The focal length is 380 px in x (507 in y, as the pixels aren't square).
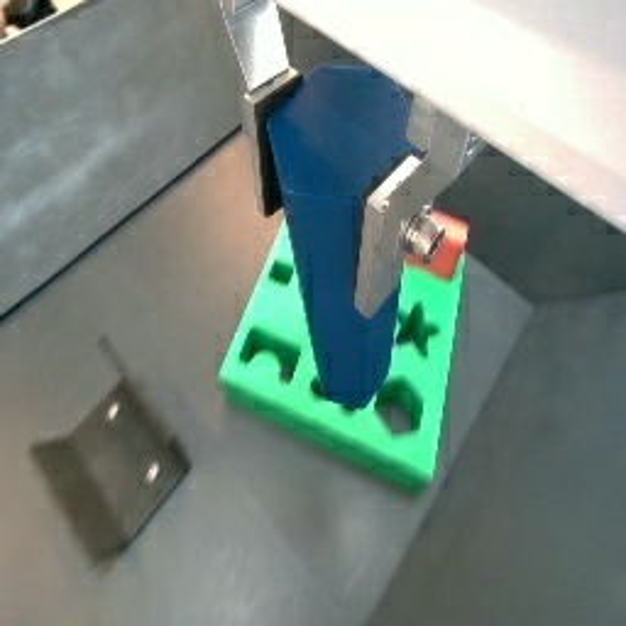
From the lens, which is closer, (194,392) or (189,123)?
(194,392)

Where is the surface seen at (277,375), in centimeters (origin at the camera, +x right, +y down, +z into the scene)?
(-3.0, 5.0, 40.8)

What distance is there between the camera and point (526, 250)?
0.487 meters

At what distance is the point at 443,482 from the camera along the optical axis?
0.410 metres

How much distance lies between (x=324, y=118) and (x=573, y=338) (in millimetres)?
429

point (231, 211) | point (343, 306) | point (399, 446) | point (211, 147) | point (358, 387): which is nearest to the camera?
point (343, 306)

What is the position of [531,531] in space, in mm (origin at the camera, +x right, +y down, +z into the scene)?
(189, 138, 316)

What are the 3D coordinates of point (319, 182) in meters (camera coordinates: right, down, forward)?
(0.004, -0.029, 0.113)

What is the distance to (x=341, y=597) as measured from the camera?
36.6 cm

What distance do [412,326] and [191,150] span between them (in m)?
0.400

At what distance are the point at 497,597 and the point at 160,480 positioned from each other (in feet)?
1.065

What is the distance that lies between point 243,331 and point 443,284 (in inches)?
9.54

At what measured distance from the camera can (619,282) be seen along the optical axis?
430 mm

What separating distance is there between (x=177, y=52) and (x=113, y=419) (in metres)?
0.429

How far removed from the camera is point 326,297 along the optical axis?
145 millimetres

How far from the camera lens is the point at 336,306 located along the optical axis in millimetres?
149

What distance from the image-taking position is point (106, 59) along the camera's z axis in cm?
54.0

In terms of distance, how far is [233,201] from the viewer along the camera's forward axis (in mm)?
580

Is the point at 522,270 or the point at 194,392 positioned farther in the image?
the point at 522,270

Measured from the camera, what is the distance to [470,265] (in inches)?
21.19

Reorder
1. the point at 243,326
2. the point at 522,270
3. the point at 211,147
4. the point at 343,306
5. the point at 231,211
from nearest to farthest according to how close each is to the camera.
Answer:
1. the point at 343,306
2. the point at 243,326
3. the point at 522,270
4. the point at 231,211
5. the point at 211,147

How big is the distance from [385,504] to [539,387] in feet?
0.634

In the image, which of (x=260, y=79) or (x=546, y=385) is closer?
(x=260, y=79)
